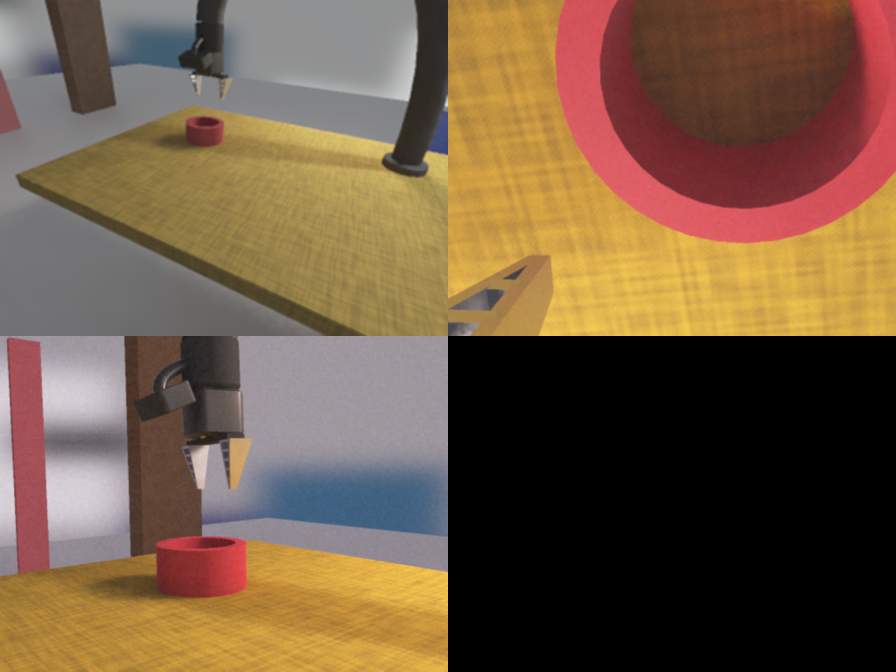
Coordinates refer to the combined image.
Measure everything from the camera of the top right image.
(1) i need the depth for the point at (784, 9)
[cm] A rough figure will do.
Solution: Around 18 cm.
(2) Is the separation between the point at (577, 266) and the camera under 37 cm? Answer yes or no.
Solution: Yes
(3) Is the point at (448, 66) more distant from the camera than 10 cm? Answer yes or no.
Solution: Yes
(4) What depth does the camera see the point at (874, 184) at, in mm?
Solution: Depth: 147 mm.
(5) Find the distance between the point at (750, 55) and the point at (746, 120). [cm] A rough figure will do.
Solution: Roughly 2 cm.
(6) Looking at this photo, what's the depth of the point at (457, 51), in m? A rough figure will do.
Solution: It's about 0.19 m away.
